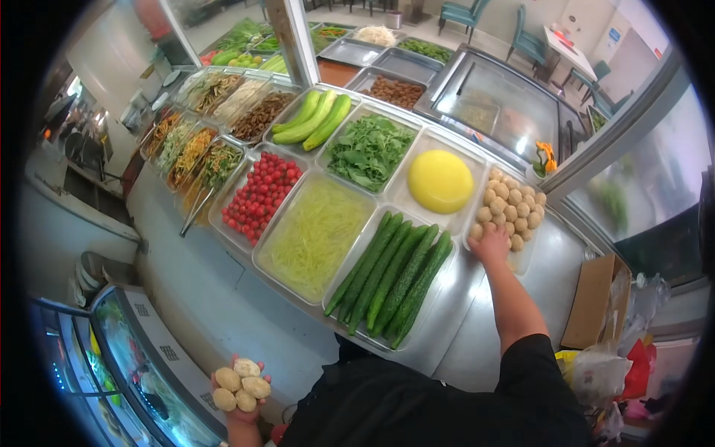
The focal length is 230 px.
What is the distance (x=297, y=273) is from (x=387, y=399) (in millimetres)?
424

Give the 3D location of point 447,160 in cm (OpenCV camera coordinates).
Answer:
(27.4, -21.6, 75.4)

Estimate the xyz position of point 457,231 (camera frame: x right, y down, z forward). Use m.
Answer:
(0.270, 0.030, 0.666)

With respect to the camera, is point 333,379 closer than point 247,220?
Yes

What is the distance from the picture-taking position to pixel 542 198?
0.633 metres

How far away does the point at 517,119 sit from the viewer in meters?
1.050

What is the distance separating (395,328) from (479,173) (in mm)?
559

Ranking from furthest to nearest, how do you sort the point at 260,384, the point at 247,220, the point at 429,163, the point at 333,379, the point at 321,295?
the point at 429,163
the point at 247,220
the point at 321,295
the point at 333,379
the point at 260,384

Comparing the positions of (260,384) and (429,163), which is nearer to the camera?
(260,384)

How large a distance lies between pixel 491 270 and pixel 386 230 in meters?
0.294

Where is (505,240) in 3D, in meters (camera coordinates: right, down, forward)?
(0.388, 0.053, 0.568)

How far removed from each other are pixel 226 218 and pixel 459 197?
0.794 metres

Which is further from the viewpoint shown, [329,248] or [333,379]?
[329,248]

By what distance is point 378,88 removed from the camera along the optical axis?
925 mm

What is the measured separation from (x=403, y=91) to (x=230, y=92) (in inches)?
34.88

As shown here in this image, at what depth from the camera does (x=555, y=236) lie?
686 millimetres

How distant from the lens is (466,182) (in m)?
0.715

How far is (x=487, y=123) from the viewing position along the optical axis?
3.107 ft

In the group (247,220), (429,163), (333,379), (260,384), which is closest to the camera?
(260,384)

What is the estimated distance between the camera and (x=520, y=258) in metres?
0.637

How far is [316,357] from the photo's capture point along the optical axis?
4.208ft

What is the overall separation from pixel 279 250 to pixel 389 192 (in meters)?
0.375

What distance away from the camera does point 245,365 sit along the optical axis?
12.91 inches
